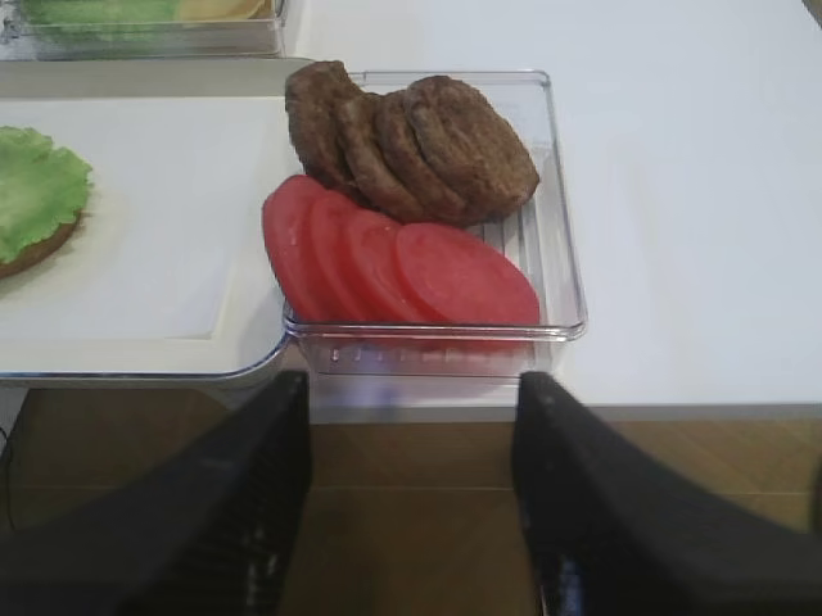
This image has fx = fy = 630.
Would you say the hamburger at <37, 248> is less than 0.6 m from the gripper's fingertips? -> Yes.
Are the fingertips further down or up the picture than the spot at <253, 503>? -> Up.
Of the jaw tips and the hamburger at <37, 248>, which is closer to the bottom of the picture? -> The jaw tips.
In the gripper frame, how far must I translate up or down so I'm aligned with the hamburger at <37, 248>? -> 0.036 m down.
